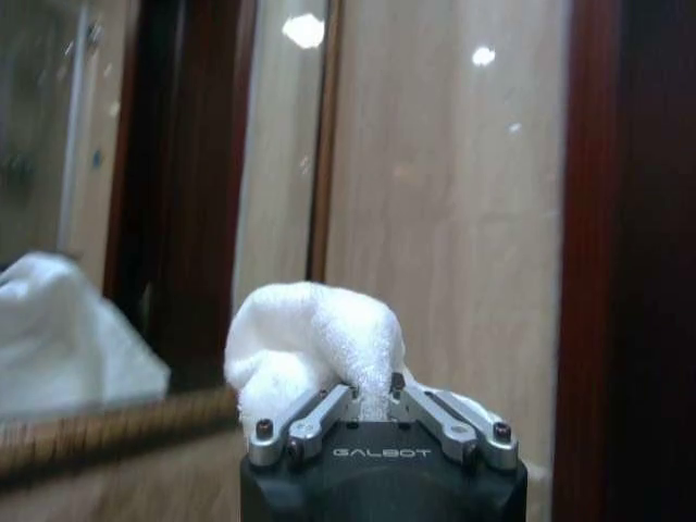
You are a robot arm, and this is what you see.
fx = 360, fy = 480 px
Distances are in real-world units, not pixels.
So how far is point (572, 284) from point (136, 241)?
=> 134.9 centimeters
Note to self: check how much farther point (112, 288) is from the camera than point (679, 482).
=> 76.1 centimeters
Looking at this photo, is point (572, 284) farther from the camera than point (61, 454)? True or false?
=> True
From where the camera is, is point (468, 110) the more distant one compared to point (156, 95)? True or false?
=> False
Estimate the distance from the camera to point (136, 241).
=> 128.3 centimeters
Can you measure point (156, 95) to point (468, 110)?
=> 119.6 centimeters
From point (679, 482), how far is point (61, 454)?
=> 74.7 centimeters
